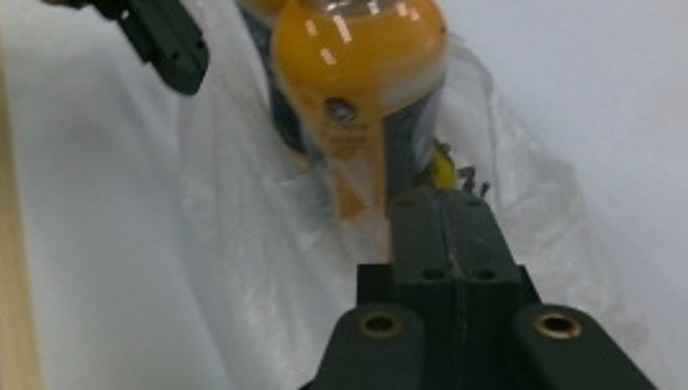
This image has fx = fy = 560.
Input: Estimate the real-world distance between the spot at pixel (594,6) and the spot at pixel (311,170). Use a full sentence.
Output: The estimated distance from the spot at pixel (311,170) to the spot at pixel (594,6) is 24.5 centimeters.
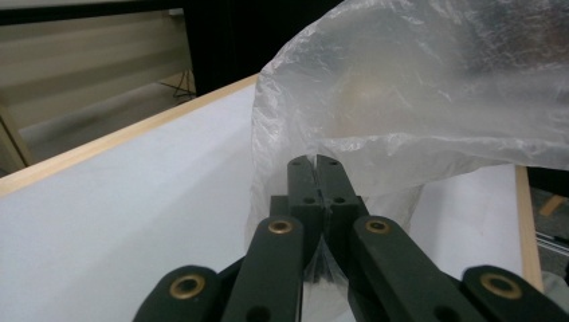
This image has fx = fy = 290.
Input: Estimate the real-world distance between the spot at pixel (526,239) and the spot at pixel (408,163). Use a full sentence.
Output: The estimated distance from the spot at pixel (408,163) to the spot at pixel (526,239) is 27.1 centimeters.
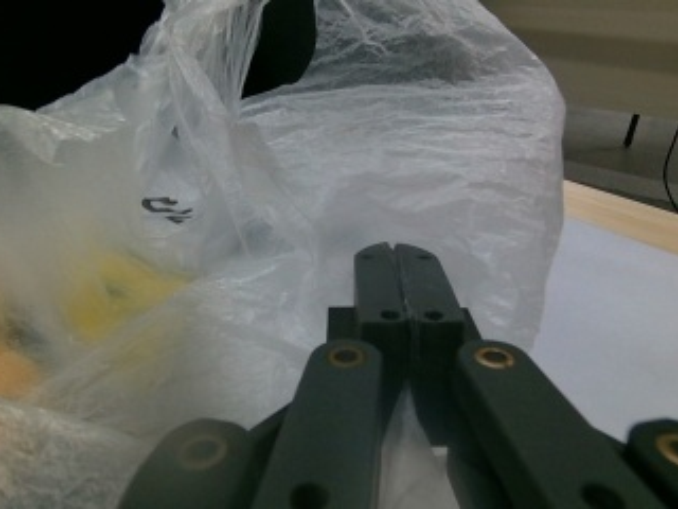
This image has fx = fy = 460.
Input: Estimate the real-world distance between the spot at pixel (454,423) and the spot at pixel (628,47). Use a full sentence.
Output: The estimated distance from the spot at pixel (628,47) to the spot at pixel (454,423) is 148.0 centimeters.
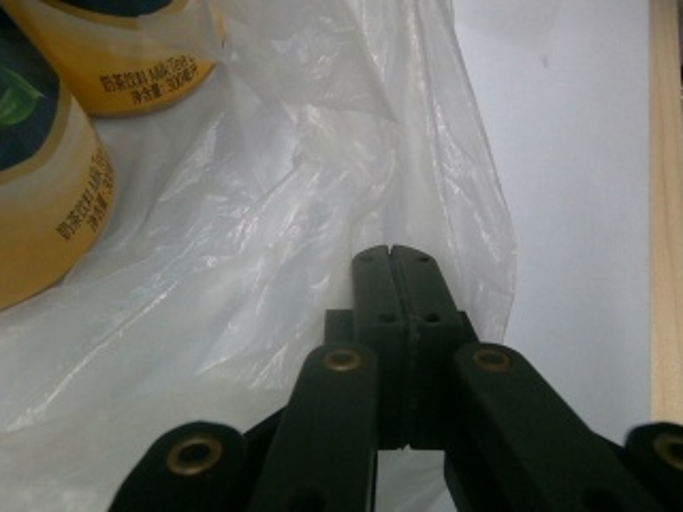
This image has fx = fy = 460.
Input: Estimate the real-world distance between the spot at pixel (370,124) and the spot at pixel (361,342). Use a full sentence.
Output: The estimated distance from the spot at pixel (361,342) to the spot at pixel (370,124) is 6.4 centimeters.
